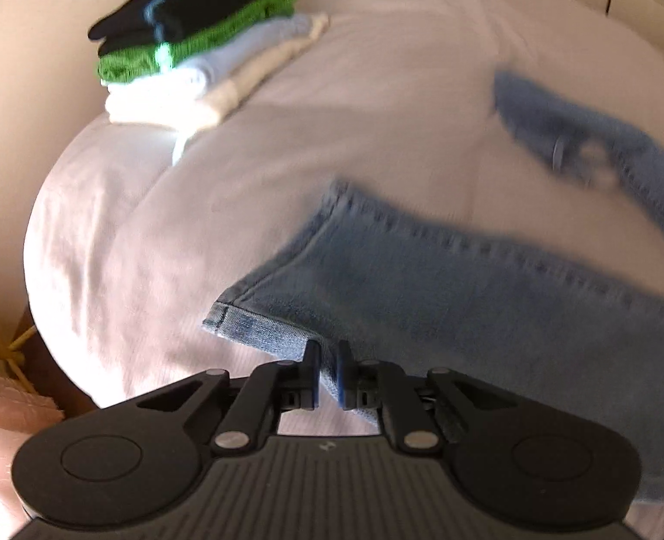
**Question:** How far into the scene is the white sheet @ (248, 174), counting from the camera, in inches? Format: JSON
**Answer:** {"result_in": 10.2}

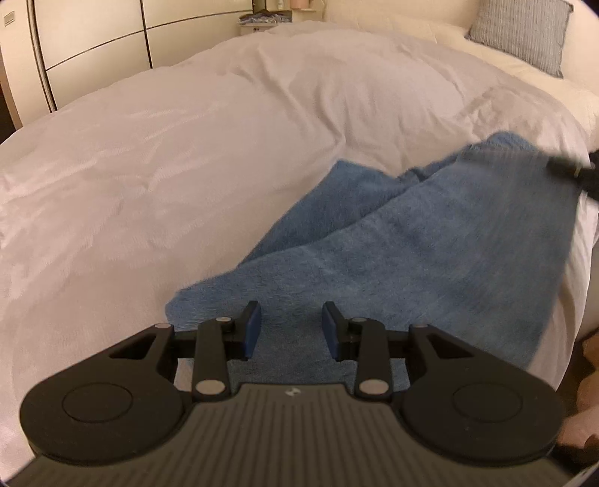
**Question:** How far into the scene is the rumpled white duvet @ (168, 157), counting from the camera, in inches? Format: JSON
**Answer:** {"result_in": 15.5}

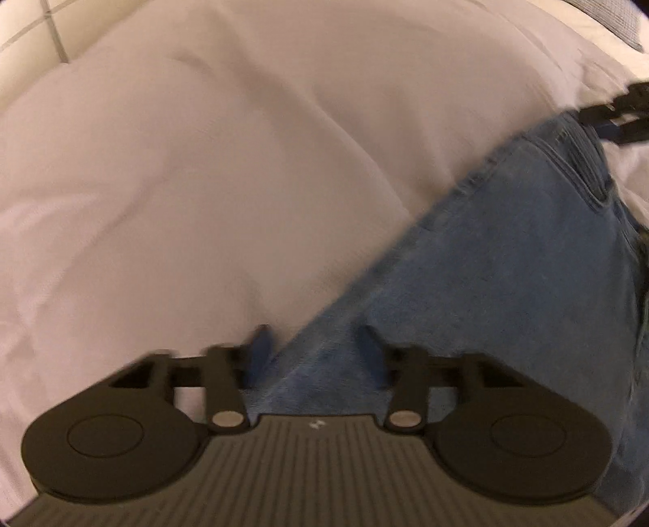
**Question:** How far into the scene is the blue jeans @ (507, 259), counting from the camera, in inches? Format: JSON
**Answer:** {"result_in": 6.5}

